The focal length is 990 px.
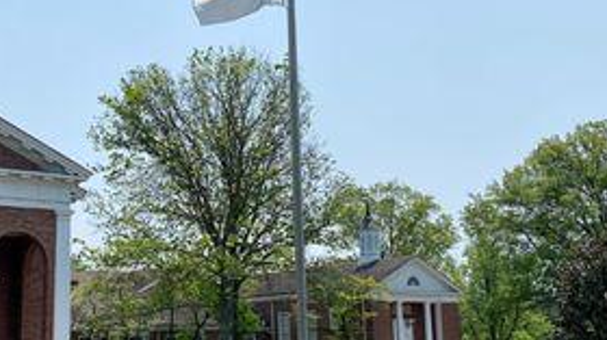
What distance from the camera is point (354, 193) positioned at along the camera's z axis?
131 ft

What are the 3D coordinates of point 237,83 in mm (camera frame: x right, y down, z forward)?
(-2596, -3387, 38564)

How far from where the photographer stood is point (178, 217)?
38.3 metres

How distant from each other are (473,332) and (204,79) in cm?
4223

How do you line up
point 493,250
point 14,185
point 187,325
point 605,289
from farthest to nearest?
1. point 493,250
2. point 187,325
3. point 14,185
4. point 605,289

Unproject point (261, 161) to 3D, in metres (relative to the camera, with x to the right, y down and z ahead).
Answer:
(-1.66, -0.34, 38.52)

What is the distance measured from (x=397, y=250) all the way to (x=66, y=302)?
41422 mm

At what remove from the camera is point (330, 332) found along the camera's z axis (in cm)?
5335

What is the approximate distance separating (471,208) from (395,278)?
10334mm

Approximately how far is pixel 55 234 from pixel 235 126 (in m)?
8.35

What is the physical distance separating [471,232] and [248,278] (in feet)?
88.1

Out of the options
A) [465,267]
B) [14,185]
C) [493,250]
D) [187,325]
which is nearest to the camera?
[14,185]

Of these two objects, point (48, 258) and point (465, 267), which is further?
point (465, 267)

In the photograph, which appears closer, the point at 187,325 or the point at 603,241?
the point at 603,241

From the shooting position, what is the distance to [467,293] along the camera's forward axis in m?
70.7

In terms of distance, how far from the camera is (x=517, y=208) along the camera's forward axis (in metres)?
57.0

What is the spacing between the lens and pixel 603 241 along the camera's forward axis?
25.9m

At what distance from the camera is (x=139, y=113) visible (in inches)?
1504

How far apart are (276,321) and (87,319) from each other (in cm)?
1412

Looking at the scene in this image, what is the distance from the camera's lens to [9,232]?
33205 mm

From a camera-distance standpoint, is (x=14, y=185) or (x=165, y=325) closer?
(x=14, y=185)

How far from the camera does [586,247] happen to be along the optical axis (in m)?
26.4

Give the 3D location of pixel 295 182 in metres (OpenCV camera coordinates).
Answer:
(-0.15, 0.24, 18.04)
